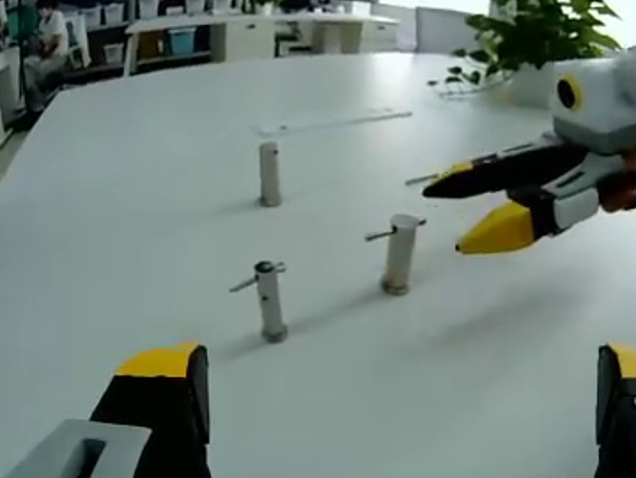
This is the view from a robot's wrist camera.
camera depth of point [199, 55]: 166.4in
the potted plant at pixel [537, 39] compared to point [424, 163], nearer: Point [424, 163]
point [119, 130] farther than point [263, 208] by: 7.0in
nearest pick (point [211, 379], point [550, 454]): Point [550, 454]
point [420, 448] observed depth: 7.5in
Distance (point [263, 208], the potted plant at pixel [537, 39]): 29.8in
